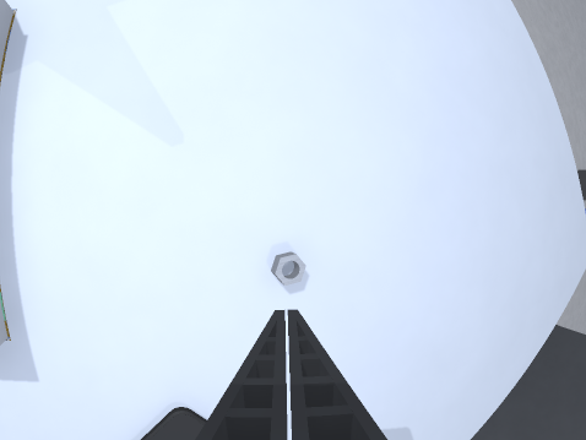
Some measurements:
Is point 368,21 rightward of where the gripper currently is? Yes or no?
yes

Tell me how to nudge the arm so it's aiming right at point 375,60. Reply in plain English.
Depth aside, aligning with point 375,60 needs a move of 7.2 centimetres to the right and 14.5 centimetres up.

What's the camera depth reading for the nut? Reply in plain English.
Looking through the camera, the nut is about 22.8 centimetres away.

If the end effector travels 8 centimetres straight along where it's pointed, does it stop short of point 375,60? Yes or no?
yes

